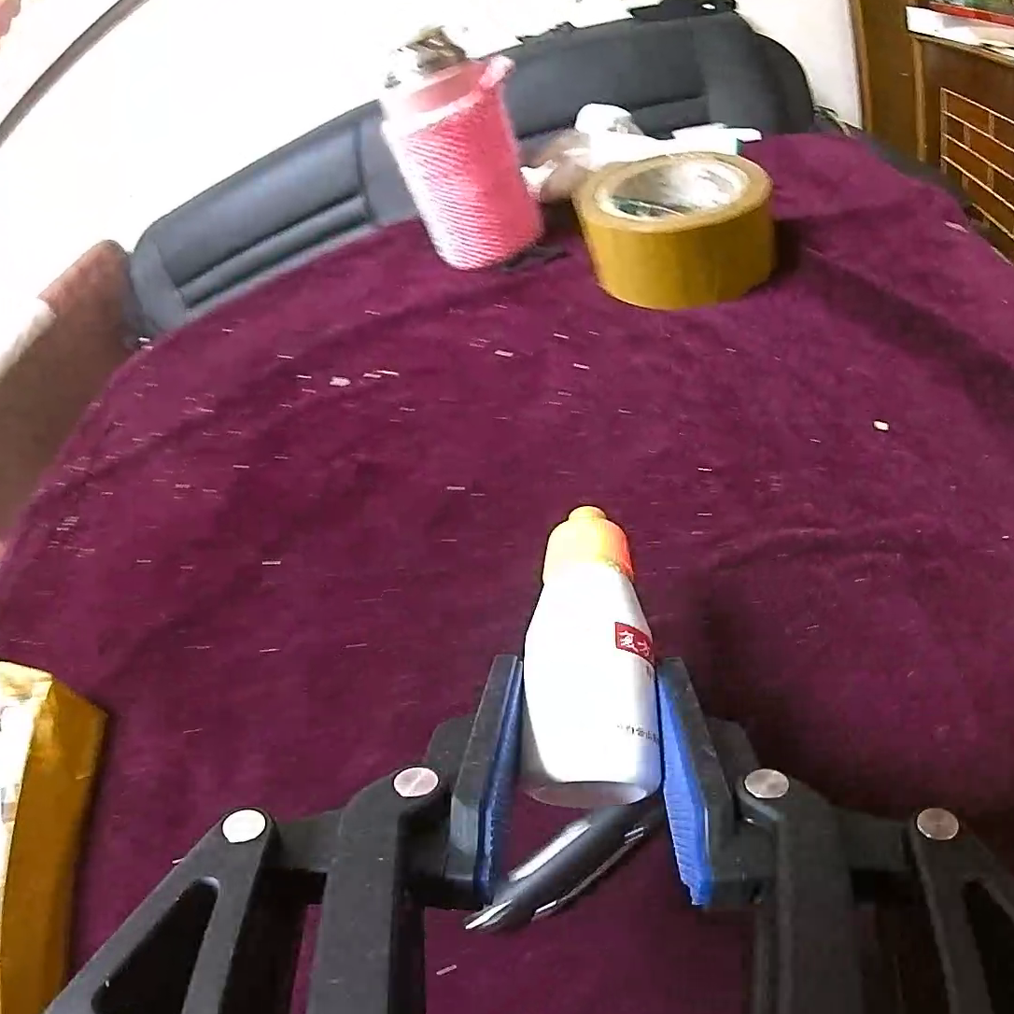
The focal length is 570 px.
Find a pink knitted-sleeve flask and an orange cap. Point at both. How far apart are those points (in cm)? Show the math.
Pink knitted-sleeve flask: pixel (466, 161), depth ≈ 30.6 cm
Orange cap: pixel (588, 546), depth ≈ 13.4 cm
Offset in the image plane ≈ 24.7 cm
Depth offset = 30.6 - 13.4 = 17.2 cm
Total distance = √(offset in the image plane² + depth offset²) = √(24.7² + 17.2²) = 30.1 cm
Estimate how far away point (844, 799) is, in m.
0.131
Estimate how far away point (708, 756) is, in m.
0.081
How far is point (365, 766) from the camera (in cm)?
17.0
